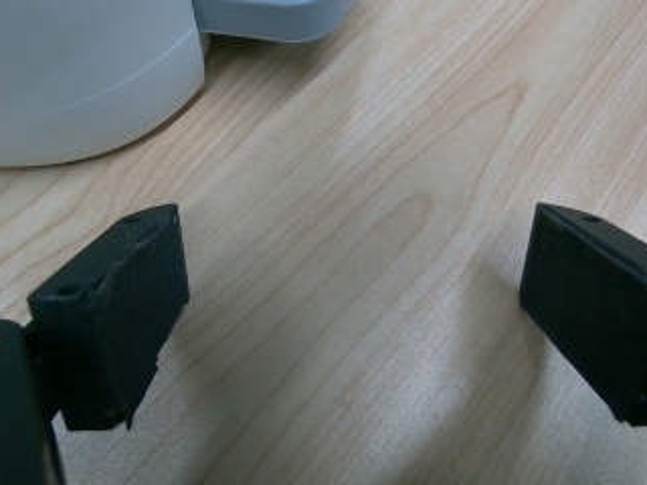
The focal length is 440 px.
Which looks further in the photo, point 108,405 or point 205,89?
point 205,89

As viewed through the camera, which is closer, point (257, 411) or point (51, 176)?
point (257, 411)

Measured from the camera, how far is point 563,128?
124mm

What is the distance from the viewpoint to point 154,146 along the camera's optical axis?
0.392 ft

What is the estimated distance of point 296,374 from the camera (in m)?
0.10

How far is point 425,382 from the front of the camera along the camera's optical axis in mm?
95

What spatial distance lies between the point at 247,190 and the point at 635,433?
10.3 cm

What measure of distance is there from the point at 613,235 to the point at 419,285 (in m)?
0.04

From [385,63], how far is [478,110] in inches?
1.23

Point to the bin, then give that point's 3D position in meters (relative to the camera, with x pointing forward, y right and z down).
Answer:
(39, 81), at (0.091, -0.059, -0.034)

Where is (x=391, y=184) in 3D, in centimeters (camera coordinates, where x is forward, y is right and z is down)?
(11.6, 1.8, -1.5)

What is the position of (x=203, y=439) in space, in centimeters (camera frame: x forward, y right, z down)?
(9.0, -2.5, 4.0)

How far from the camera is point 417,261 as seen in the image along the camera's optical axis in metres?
0.11

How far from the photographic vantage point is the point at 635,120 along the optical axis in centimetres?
12.6

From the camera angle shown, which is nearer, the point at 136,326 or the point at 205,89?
the point at 136,326

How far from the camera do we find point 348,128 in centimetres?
12.3

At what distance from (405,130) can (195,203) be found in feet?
0.20

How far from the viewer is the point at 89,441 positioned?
8.9cm
